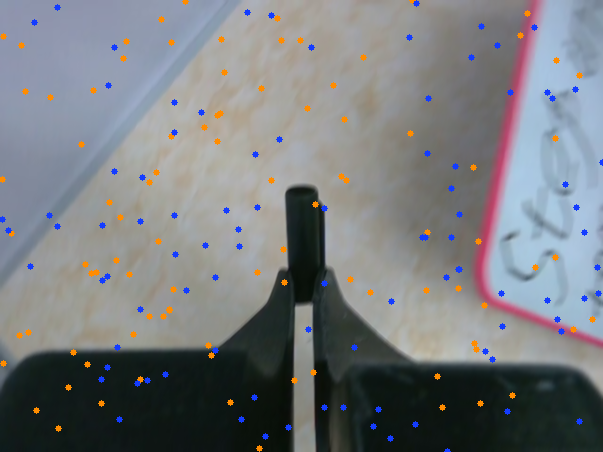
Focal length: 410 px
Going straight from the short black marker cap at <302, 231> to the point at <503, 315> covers 40.2 cm.
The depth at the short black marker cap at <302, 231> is 13.5 cm.
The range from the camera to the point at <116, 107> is 57.1 cm.
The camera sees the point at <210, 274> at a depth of 52.3 cm.
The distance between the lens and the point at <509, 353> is 44.3 cm.
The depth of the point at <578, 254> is 31.0 cm.
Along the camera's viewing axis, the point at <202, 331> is 51.0 cm out.
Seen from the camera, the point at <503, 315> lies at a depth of 45.2 cm.
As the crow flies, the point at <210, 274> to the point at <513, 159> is 38.0 cm.
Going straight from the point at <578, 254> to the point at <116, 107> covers 57.4 cm.
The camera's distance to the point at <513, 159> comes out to 26.2 cm.
